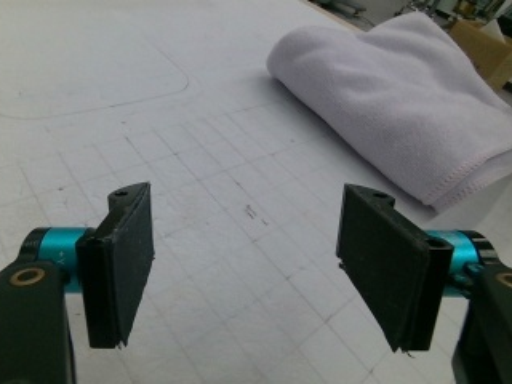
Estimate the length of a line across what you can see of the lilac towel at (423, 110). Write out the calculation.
Real size ≈ 16.1 cm
Endpoints: (323, 27), (503, 177)
Apparent size = √((503 - 323)² + (177 - 27)²) = 234 px
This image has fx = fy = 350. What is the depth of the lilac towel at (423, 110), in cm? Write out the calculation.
Depth = focal length · real size / apparent size = 350 · 16.1 / 234 = 24.1 cm
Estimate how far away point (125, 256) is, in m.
0.076
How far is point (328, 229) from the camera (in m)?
0.188
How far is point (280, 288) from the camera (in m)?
0.153
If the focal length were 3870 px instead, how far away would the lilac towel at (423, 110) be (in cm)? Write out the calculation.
Depth = focal length · real size / apparent size = 3870 · 16.1 / 234 = 266.3 cm
